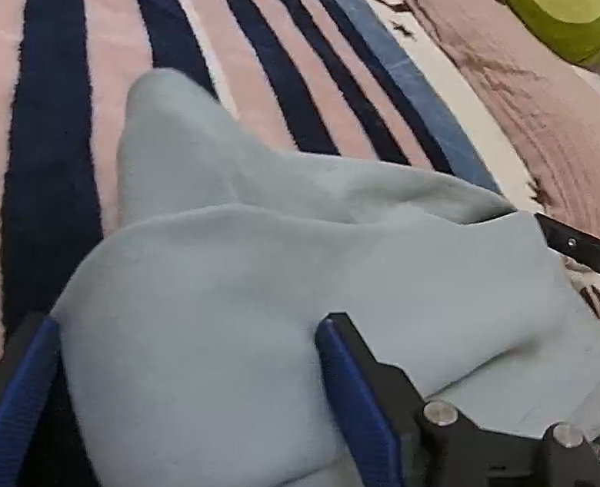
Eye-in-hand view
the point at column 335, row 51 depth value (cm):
36
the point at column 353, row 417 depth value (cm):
10
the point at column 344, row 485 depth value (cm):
10
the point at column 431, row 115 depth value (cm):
39
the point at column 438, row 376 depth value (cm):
16
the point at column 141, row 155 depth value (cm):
13
